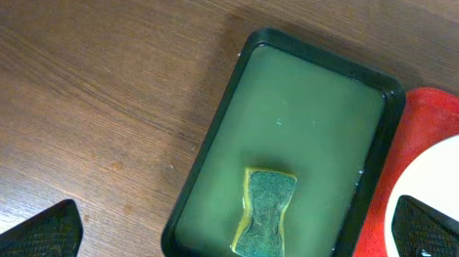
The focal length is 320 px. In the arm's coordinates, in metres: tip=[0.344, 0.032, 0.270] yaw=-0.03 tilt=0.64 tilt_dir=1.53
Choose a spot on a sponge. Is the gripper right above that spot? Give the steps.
Sponge: at (268, 185)
Going straight down, the gripper lands at: (235, 177)
Gap right in the image ≈ 0.035 m
Gap up in the image ≈ -0.007 m
Image right, in the arm's axes = (cos(yaw), sin(yaw)) = (cos(-0.03), sin(-0.03)) = (1.000, -0.030)
Image up, in the arm's axes = (-sin(yaw), cos(yaw)) = (0.030, 1.000)
Move = gap right · image right + gap up · image up = 0.035 · (1.000, -0.030) + (-0.007) · (0.030, 1.000) = (0.035, -0.008) m
Target = tip + move = (0.344, 0.032) + (0.035, -0.008) = (0.379, 0.024) m
Distance to move = √(0.035² + (-0.008)²) = 0.036 m
Lined up (within 0.02 m)? 0.036 ≥ 0.02, so no
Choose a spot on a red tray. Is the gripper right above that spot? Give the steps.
Red tray: at (439, 116)
Going straight down, the gripper lands at: (235, 177)
Gap right in the image ≈ 0.247 m
Gap up in the image ≈ 0.073 m
Image right, in the arm's axes = (cos(yaw), sin(yaw)) = (cos(-0.03), sin(-0.03)) = (1.000, -0.030)
Image up, in the arm's axes = (-sin(yaw), cos(yaw)) = (0.030, 1.000)
Move = gap right · image right + gap up · image up = 0.247 · (1.000, -0.030) + 0.073 · (0.030, 1.000) = (0.249, 0.066) m
Target = tip + move = (0.344, 0.032) + (0.249, 0.066) = (0.593, 0.098) m
Distance to move = √(0.249² + 0.066²) = 0.258 m
Lined up (within 0.02 m)? 0.258 ≥ 0.02, so no
